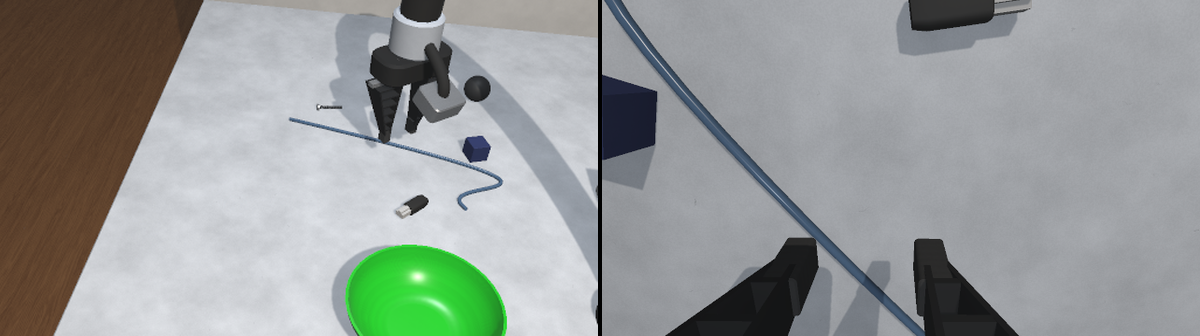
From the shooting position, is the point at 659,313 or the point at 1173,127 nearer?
the point at 1173,127

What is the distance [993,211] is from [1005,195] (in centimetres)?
1.0

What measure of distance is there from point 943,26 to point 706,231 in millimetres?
152

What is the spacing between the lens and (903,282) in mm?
158

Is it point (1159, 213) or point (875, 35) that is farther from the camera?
point (1159, 213)

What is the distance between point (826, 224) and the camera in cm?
14.5

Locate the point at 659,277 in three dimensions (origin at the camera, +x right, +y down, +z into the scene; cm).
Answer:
(-13.4, 6.1, 15.4)

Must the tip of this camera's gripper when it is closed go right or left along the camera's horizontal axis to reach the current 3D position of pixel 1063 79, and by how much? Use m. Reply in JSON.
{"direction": "right", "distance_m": 0.084}

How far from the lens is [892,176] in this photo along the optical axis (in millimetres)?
137

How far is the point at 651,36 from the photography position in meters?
0.116

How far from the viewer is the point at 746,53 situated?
0.118m

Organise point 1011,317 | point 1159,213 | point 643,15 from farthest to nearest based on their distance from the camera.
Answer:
point 1011,317 → point 1159,213 → point 643,15

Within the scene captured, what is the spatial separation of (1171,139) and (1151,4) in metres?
0.063

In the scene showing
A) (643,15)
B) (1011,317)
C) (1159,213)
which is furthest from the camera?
(1011,317)

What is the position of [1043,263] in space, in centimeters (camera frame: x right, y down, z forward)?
(7.9, 5.3, 15.5)

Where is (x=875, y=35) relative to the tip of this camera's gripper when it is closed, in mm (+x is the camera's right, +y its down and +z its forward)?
(2, -86, 18)

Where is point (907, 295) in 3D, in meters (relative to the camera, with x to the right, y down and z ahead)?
(0.004, 0.074, 0.161)

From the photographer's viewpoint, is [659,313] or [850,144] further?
[659,313]

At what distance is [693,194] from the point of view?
0.139 meters

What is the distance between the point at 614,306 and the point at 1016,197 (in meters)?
0.234

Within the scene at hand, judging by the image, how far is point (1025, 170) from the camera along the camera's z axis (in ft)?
0.450

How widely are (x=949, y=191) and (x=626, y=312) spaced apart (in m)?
0.199

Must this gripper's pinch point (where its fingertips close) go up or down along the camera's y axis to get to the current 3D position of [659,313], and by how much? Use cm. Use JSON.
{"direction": "down", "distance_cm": 5.5}

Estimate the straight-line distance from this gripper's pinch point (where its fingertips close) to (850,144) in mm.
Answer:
54

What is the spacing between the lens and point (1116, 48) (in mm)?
120

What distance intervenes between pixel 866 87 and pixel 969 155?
0.189 feet

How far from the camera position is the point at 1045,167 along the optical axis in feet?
0.449
